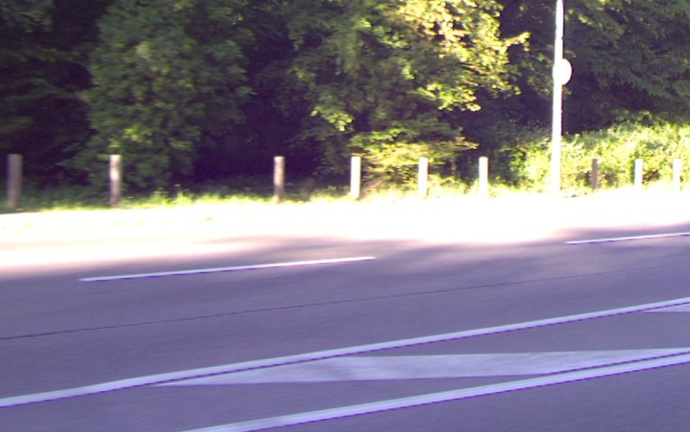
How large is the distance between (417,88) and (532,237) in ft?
28.5

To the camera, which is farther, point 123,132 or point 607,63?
point 607,63

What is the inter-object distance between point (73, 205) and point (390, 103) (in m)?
7.83

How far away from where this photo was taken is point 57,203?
48.4 ft

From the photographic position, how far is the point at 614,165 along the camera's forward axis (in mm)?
23313

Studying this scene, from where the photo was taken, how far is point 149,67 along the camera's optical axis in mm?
16006

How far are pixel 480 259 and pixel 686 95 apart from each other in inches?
858

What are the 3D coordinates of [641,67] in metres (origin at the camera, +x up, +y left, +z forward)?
(4.98, -10.41, 28.00)

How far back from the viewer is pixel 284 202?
619 inches

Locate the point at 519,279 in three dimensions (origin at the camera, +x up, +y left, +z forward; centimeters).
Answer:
(-59, -171, 804)

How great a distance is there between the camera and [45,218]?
12.3 m

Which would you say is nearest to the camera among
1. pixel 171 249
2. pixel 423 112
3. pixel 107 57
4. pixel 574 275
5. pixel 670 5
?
pixel 574 275

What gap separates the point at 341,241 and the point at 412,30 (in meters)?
8.87

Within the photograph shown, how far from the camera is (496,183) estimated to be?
20.5m

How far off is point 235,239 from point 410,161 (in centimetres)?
995

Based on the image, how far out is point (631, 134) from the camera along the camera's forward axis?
77.5 feet

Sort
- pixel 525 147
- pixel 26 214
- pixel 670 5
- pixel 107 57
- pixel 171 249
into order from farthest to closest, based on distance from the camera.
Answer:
pixel 670 5 → pixel 525 147 → pixel 107 57 → pixel 26 214 → pixel 171 249

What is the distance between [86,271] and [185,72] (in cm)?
945

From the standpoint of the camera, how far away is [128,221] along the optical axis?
465 inches

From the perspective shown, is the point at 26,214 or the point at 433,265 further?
the point at 26,214

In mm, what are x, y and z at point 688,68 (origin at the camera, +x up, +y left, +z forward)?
(5527, -13512, 31259)

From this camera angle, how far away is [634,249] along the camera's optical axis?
995cm

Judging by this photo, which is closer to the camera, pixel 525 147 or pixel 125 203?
pixel 125 203
